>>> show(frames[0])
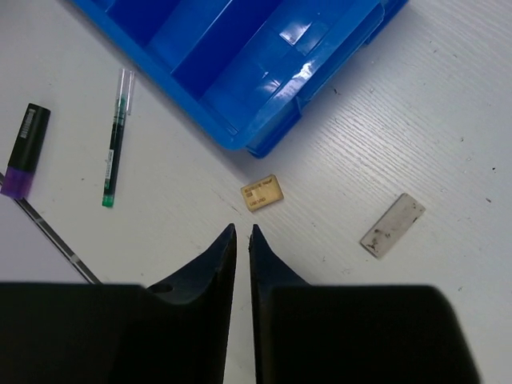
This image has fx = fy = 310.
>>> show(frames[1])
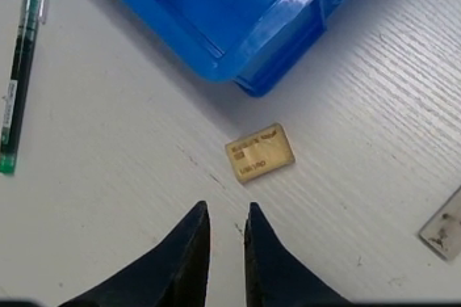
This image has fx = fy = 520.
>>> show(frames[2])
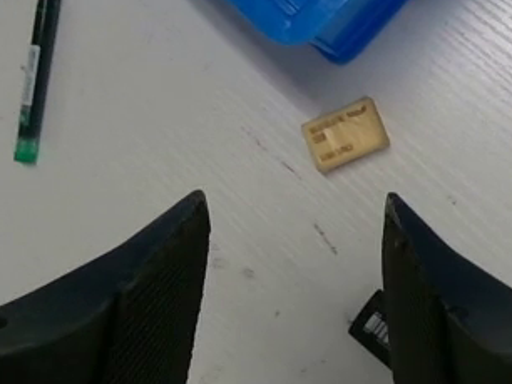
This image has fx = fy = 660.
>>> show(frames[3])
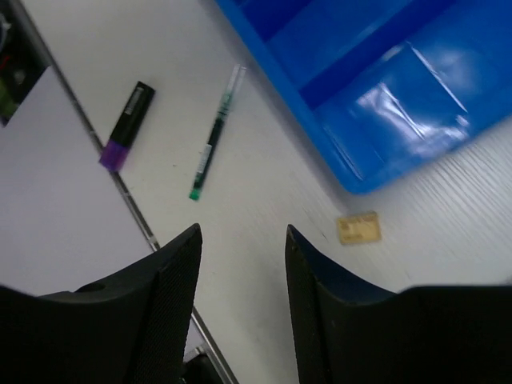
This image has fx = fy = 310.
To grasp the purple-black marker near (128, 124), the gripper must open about 2.4 cm.
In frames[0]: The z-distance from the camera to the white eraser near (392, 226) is 25.2 cm.
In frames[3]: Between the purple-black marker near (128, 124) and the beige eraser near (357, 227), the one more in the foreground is the beige eraser.
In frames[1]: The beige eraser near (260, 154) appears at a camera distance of 27.8 cm.
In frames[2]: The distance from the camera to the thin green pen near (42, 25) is 32.5 cm.
